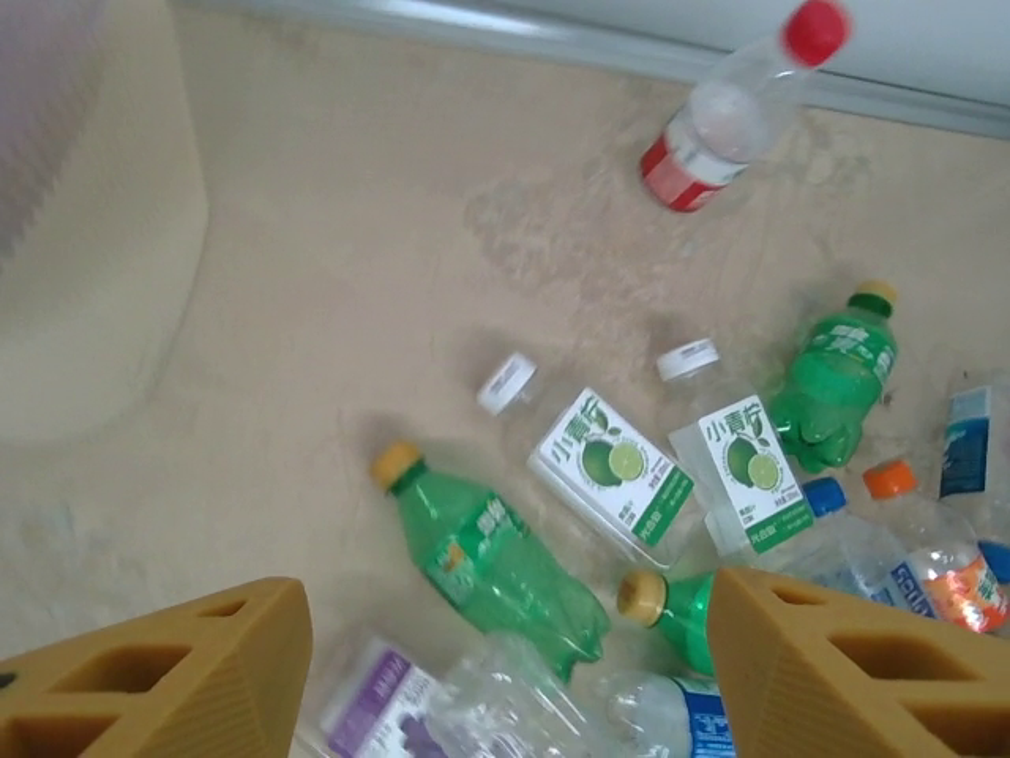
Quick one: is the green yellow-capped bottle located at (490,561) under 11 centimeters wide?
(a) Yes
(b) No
(a)
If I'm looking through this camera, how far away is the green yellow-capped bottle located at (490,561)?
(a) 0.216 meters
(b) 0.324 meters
(b)
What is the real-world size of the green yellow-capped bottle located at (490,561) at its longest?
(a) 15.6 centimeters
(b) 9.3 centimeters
(a)
